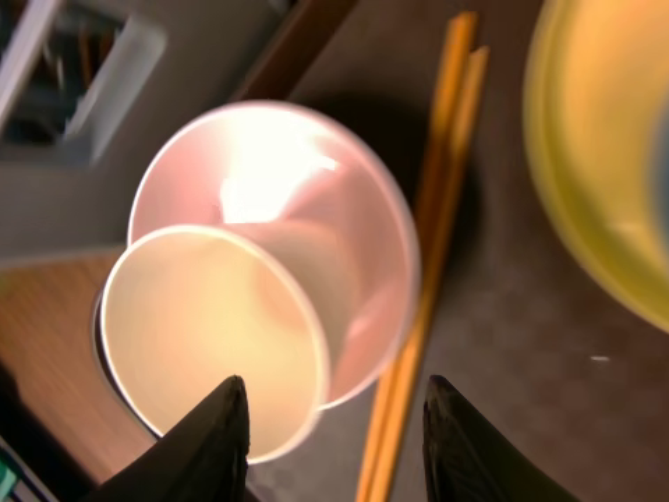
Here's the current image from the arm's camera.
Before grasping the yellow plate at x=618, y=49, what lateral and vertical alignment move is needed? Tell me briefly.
You'd go 10 cm right and 7 cm up.
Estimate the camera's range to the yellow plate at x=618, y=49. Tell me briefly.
16 cm, roughly.
